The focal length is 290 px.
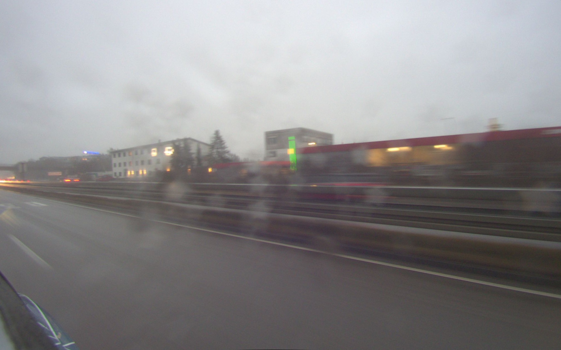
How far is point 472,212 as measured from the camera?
17.7 ft

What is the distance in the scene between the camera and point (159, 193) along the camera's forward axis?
13.6 meters

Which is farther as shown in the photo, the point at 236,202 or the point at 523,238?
the point at 236,202

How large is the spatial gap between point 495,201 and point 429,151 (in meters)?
35.1

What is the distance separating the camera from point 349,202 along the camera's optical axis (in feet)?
23.4

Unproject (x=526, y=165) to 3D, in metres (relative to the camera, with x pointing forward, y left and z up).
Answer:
(15.08, -12.97, 0.44)

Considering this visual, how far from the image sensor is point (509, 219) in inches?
176

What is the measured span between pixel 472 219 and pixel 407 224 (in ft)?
3.35

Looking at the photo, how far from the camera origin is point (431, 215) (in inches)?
206

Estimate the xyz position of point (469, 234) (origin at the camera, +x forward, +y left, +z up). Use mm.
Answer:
(4891, -3238, -988)

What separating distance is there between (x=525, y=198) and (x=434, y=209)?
5.03 ft

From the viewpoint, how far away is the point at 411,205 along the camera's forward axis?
6.15m

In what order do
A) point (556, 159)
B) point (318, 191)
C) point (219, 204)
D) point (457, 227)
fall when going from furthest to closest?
1. point (556, 159)
2. point (219, 204)
3. point (318, 191)
4. point (457, 227)

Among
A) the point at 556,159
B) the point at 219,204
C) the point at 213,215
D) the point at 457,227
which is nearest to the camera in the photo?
the point at 457,227

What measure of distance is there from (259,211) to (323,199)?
5.87ft

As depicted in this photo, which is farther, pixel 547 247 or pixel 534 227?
pixel 547 247

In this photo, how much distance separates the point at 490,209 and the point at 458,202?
2.05 feet

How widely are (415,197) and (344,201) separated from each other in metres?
1.96

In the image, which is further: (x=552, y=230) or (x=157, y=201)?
(x=157, y=201)

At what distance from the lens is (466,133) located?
3343 centimetres

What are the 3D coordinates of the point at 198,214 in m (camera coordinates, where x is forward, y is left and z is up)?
(10.58, 2.81, -1.44)

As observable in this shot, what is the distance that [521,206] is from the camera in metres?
4.70

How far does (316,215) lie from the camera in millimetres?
6794
